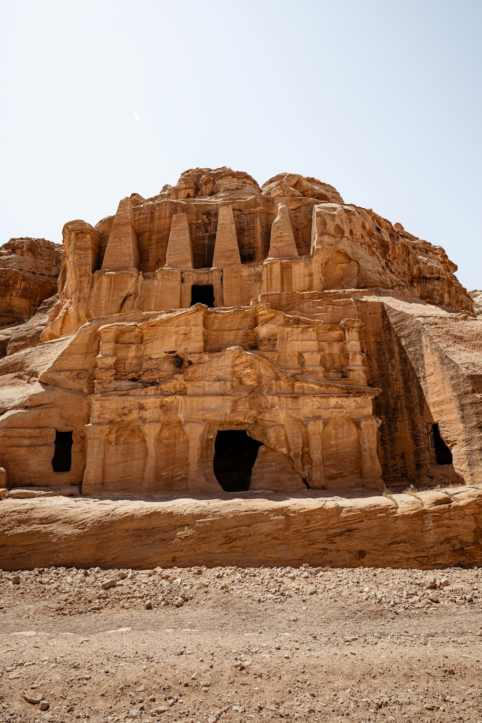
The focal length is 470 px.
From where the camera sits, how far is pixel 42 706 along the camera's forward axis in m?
5.68

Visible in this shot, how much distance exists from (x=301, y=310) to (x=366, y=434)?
5484 millimetres

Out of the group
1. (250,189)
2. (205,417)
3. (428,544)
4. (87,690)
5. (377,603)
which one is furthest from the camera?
(250,189)

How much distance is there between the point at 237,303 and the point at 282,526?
12816 millimetres

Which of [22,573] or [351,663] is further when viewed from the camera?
[22,573]

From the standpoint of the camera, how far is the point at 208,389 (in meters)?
15.1

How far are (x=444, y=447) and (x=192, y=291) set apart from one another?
1383 centimetres

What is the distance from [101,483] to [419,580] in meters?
9.26

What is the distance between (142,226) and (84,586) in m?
20.1

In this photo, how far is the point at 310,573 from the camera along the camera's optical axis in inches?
388

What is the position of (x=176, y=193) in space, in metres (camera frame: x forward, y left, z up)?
(30.02, 4.14, 10.85)

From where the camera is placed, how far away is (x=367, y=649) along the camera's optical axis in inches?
269

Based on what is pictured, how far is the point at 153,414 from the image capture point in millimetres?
14828

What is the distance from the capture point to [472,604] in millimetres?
8344

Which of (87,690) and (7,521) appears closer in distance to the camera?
(87,690)

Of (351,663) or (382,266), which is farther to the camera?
(382,266)

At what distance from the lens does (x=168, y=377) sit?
15398mm

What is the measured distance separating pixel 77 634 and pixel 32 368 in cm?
1216

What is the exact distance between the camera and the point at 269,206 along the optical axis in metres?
25.1

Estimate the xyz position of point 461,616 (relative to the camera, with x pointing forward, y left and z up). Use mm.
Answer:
(7930, -3759, -4333)

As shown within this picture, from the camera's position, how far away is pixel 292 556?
1050 centimetres

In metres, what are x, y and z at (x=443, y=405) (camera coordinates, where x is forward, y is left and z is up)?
(13.94, -6.05, -1.30)

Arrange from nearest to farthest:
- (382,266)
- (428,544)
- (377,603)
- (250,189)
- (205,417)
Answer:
(377,603), (428,544), (205,417), (382,266), (250,189)
